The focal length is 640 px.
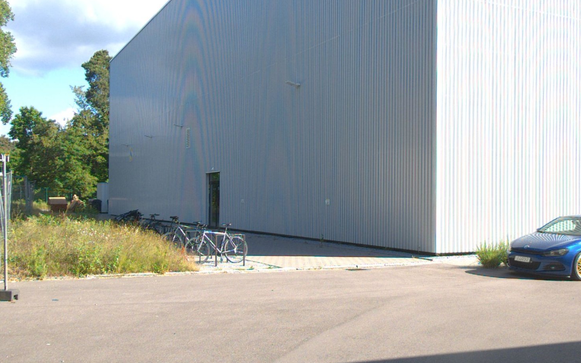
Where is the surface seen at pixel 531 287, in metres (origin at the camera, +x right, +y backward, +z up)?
(4.64, -12.28, -1.95)

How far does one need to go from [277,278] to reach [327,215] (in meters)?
10.9

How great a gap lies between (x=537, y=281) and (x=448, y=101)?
21.7 feet

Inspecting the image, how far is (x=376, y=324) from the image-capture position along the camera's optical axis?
7.91 meters

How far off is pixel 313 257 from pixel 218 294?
8.10m

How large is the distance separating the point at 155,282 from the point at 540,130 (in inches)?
530

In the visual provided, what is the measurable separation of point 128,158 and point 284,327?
161ft

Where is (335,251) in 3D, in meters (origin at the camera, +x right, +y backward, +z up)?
(1.42, -20.18, -2.12)

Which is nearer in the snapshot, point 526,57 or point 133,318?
point 133,318

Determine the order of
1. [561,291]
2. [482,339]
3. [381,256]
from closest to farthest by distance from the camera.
[482,339] → [561,291] → [381,256]

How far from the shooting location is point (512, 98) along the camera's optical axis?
19.6m

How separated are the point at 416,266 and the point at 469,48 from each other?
21.8 ft

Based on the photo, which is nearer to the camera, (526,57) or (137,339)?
(137,339)

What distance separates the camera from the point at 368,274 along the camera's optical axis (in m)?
14.0

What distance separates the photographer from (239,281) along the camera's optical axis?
12501 millimetres

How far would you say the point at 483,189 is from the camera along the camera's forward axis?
18988 mm

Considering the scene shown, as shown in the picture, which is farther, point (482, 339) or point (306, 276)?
point (306, 276)

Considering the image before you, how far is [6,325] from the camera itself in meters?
7.47

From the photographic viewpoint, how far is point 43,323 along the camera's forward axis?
25.2 ft

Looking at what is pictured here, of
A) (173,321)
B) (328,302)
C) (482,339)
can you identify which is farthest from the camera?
(328,302)

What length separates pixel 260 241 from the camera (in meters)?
24.8

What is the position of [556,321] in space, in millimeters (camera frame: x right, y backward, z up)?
(3676, -8803, -1839)

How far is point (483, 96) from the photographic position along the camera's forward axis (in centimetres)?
1911
